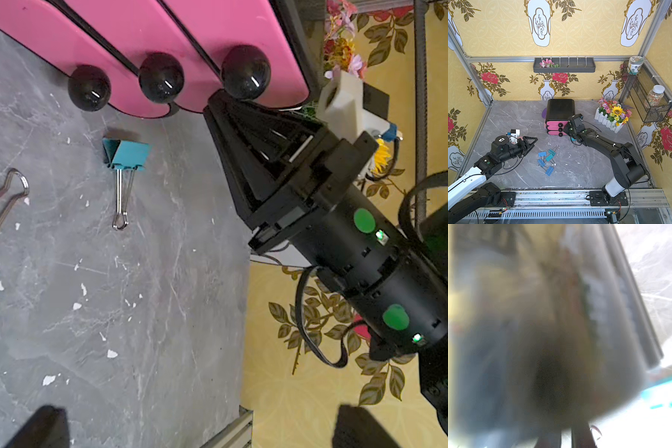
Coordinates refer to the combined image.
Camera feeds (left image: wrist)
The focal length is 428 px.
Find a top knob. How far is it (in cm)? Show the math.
Pixel: (244, 73)
Edge pixels: (219, 72), (270, 72)
Size in pixels = 270 - 219 = 51 px
Real size ≈ 3.0 cm
Distance from the camera = focal length × real size / size in pixels = 428 × 3.0 / 51 = 25.2 cm
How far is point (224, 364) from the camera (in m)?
0.648
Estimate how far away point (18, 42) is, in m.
0.291
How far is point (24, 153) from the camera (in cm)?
29.6
